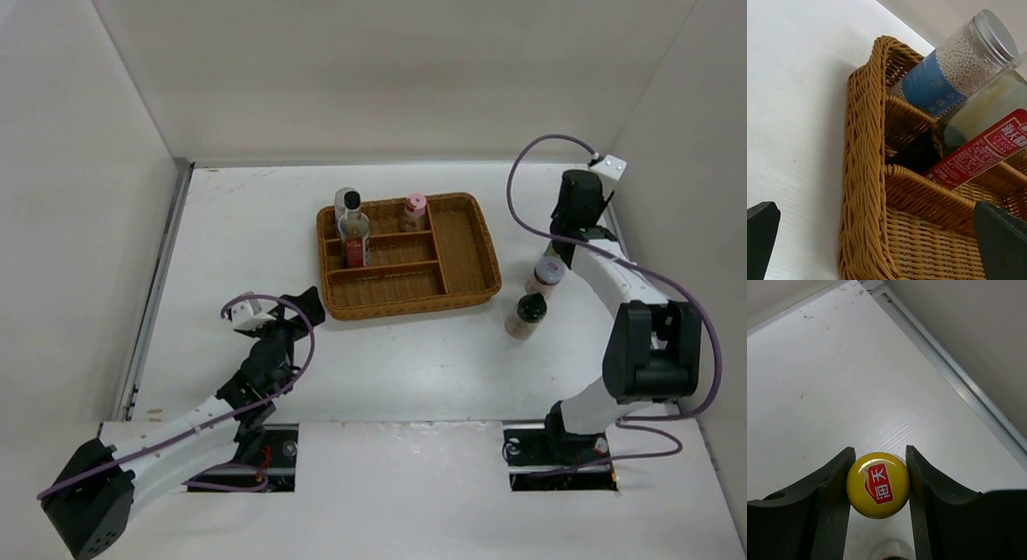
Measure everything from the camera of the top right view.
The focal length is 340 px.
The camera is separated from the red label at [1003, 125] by 25.8 cm.
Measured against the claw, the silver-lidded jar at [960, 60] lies right.
